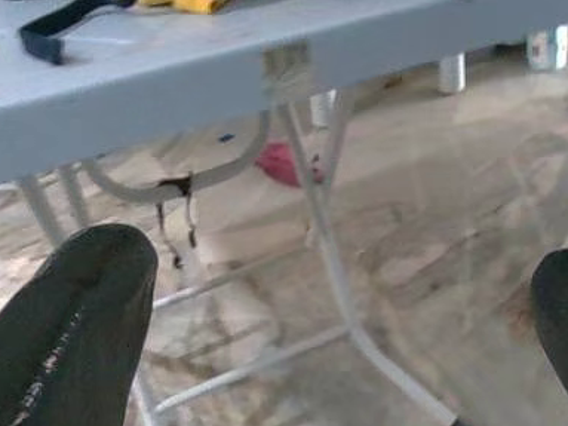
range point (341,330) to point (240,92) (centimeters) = 80.3
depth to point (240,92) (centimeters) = 34.7
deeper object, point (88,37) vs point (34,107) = point (88,37)
